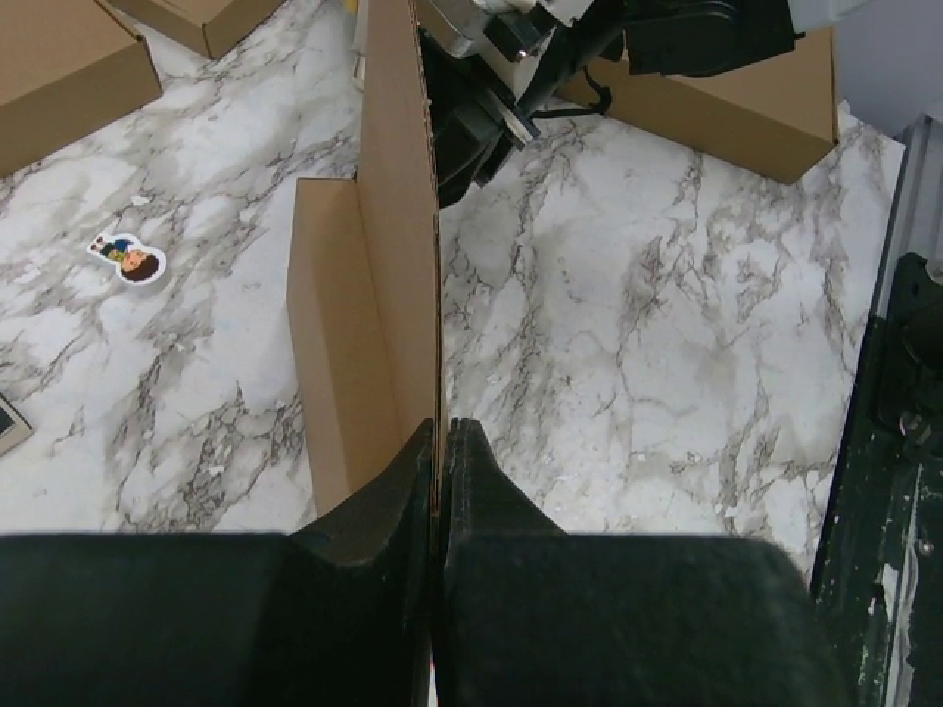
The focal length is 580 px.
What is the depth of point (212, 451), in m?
0.36
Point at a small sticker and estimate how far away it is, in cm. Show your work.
Location: (139, 264)
Edge pixels: (95, 240), (161, 276)
Apparent size = √((161 − 95)² + (276 − 240)²) = 75 px
Real size ≈ 4.9 cm
Depth = focal length × real size ÷ apparent size = 580 × 4.9 ÷ 75 = 37.9 cm
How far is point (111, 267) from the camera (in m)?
0.39
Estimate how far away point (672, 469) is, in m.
0.43
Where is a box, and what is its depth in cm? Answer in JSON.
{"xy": [77, 69], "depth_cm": 37.9}
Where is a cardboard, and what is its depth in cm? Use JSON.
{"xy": [211, 28], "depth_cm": 44.4}
